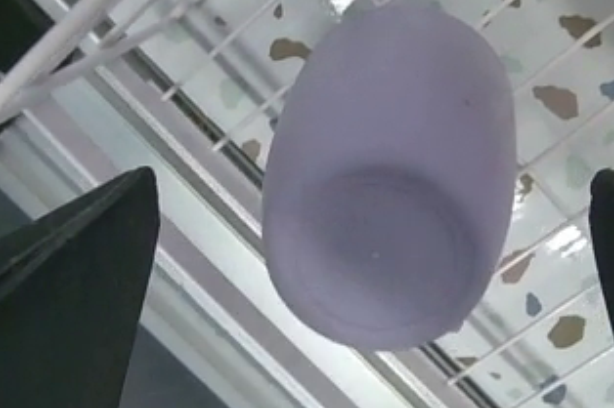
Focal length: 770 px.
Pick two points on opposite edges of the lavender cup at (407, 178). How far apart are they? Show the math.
Actual span ≈ 6.0 cm
Endpoints: (269, 160), (511, 193)
Apparent span = √((511 − 269)² + (193 − 160)²) = 244 px
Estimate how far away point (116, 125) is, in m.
0.337
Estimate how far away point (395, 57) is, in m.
0.210
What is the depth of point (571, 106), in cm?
31.5
